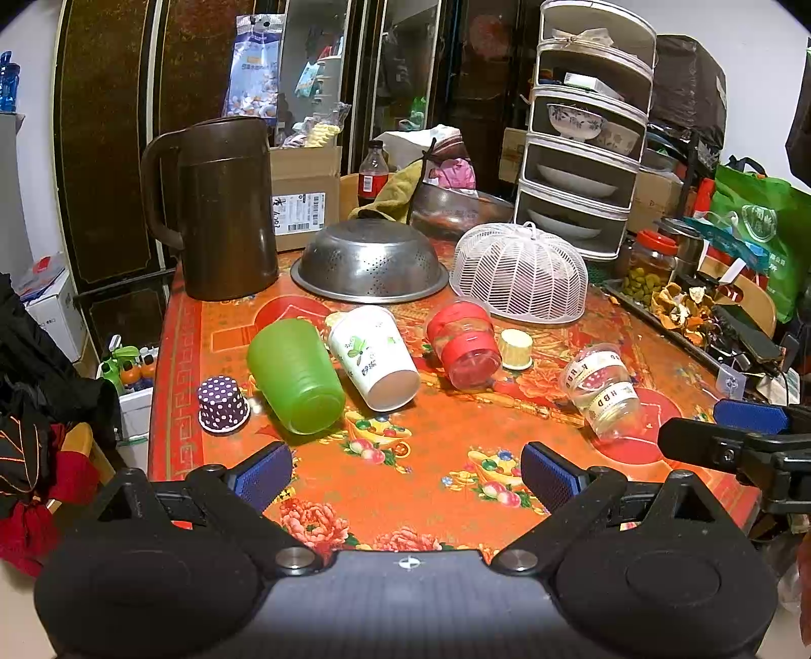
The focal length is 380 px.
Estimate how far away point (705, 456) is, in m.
0.11
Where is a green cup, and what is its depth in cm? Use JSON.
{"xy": [288, 358], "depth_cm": 29.1}
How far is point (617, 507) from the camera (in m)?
0.08
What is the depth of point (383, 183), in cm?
69.5
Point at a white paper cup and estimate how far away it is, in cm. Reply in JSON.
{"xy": [367, 344], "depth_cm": 32.3}
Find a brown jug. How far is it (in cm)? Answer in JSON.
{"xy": [223, 241], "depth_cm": 45.7}
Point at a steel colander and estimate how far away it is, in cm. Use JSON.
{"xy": [364, 259], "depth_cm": 51.5}
